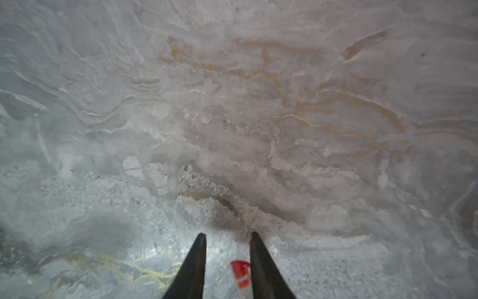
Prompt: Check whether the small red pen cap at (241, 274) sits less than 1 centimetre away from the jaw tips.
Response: No

